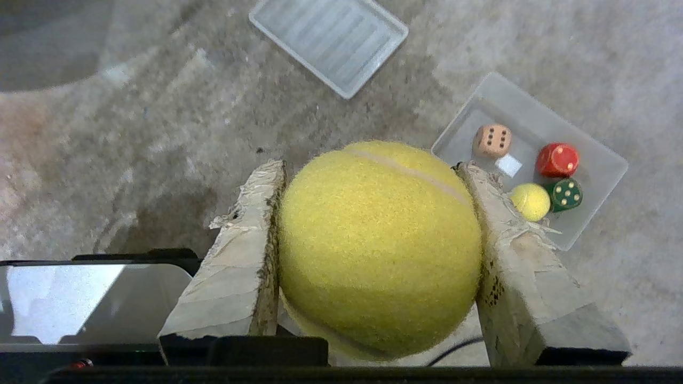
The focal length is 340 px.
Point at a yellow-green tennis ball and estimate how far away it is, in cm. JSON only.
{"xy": [530, 198], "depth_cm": 54.5}
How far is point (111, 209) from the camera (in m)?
0.658
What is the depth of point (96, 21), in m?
0.704
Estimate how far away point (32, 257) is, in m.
0.660
